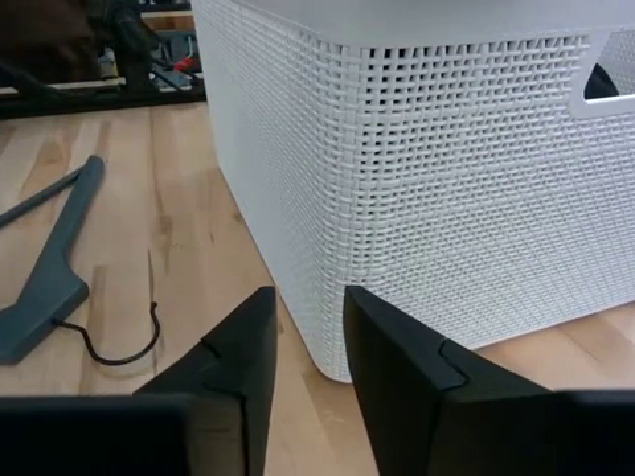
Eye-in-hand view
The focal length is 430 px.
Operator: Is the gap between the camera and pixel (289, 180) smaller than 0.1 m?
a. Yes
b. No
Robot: b.
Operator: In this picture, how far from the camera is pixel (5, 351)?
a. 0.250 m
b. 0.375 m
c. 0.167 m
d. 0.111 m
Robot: a.
